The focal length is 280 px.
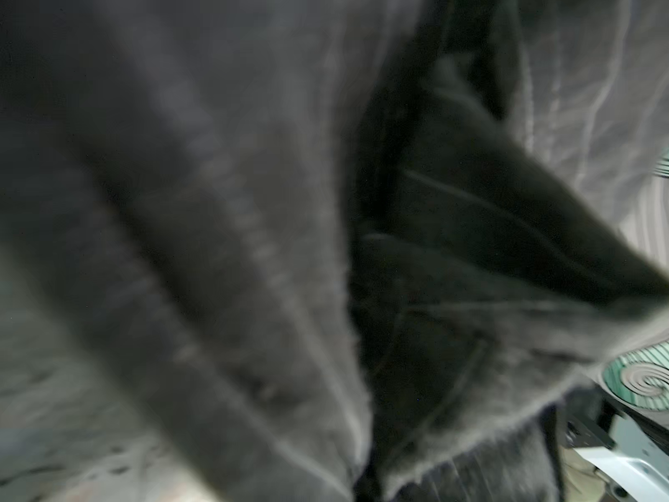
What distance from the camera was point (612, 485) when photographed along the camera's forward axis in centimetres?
33.8

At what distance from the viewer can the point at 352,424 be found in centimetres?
7.1

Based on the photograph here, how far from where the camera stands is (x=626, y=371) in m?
0.624

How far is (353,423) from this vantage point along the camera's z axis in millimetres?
71

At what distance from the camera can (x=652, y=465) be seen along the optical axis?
0.322 m

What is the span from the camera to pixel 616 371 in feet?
2.096

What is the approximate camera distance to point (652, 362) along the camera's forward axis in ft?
1.932

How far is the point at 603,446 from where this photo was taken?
326mm
